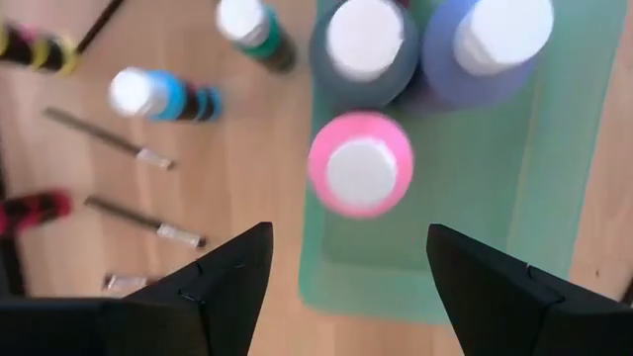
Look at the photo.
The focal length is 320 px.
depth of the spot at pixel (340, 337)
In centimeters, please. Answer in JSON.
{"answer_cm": 31.4}
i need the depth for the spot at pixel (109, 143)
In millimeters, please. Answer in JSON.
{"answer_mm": 310}
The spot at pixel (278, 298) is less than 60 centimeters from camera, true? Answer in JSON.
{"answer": true}
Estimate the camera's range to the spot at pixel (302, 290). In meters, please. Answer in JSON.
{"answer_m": 0.311}
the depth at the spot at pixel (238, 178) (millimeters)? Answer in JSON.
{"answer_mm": 301}
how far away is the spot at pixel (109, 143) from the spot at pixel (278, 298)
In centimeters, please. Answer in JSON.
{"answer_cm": 22.4}
